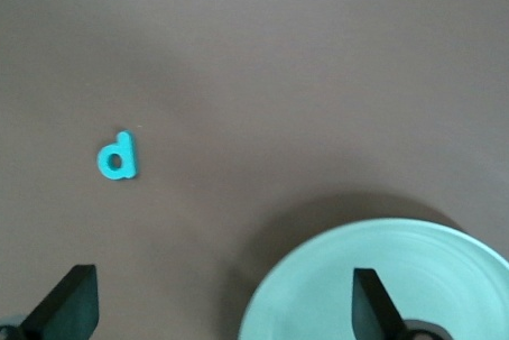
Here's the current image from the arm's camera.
Q: In the left-right direction, how far is the green plate at x=445, y=279 from the fingers?
A: 5 inches right
B: 5 inches left
A: A: 5 inches right
Q: Suppose you drive the end effector forward by 8 inches. Would you still come up short of the green plate at x=445, y=279?
A: Yes
B: No
A: B: No
